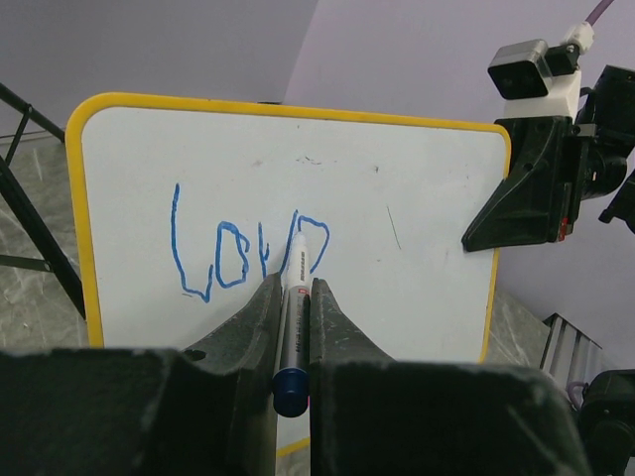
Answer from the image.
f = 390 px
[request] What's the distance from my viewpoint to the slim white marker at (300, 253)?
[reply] 182 mm from the camera.
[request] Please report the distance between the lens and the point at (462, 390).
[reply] Roughly 34 mm from the viewpoint.
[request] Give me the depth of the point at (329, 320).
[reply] It's about 100 mm away.
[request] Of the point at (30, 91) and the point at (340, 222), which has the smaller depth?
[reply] The closer one is the point at (340, 222).
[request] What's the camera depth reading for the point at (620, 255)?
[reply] The camera is 607 mm from the point at (620, 255).
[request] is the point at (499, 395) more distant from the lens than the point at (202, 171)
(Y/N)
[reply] N
